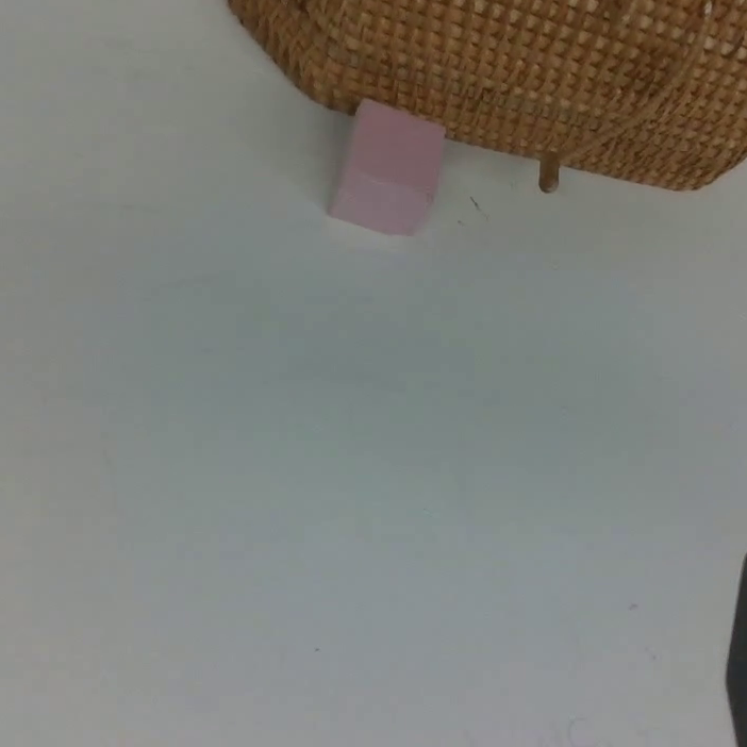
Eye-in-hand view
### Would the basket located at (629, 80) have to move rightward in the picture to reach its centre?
no

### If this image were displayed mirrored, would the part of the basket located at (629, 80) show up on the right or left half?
left

